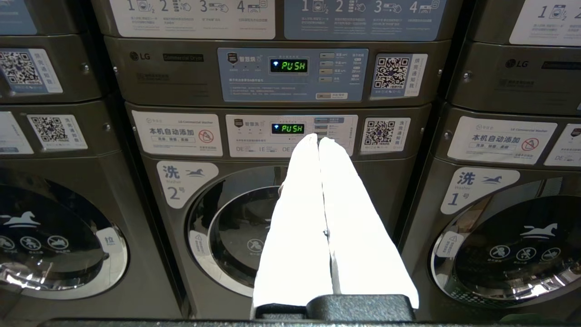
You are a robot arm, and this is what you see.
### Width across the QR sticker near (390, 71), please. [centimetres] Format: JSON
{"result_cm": 6.2}

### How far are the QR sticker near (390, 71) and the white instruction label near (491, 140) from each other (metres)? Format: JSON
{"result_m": 0.282}

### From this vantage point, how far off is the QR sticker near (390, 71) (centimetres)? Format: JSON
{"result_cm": 58.6}

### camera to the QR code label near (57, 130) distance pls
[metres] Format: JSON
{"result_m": 0.654}

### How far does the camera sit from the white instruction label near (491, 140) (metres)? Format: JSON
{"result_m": 0.650}

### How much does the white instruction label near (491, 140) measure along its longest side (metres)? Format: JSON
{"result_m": 0.194}

